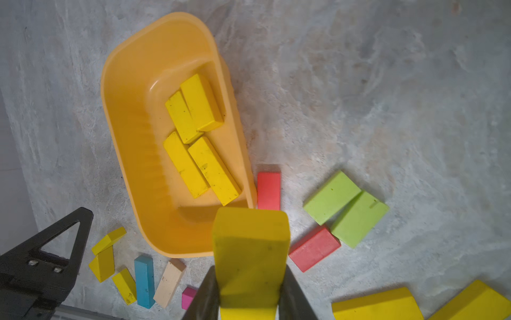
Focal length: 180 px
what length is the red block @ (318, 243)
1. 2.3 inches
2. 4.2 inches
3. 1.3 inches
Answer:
1
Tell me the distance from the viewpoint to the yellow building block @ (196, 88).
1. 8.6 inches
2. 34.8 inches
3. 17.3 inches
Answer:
1
